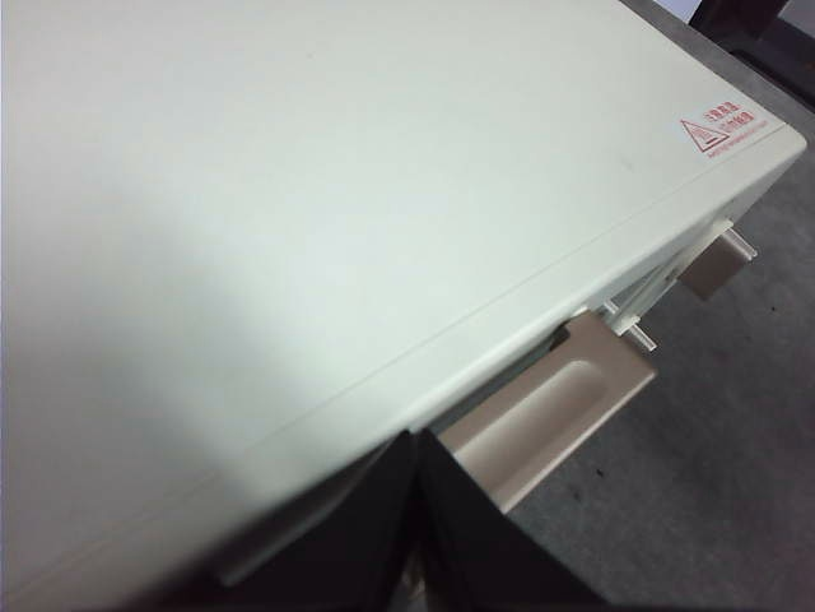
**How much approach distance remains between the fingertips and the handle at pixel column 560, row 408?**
2.1 cm.

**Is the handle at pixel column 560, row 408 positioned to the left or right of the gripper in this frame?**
Right.

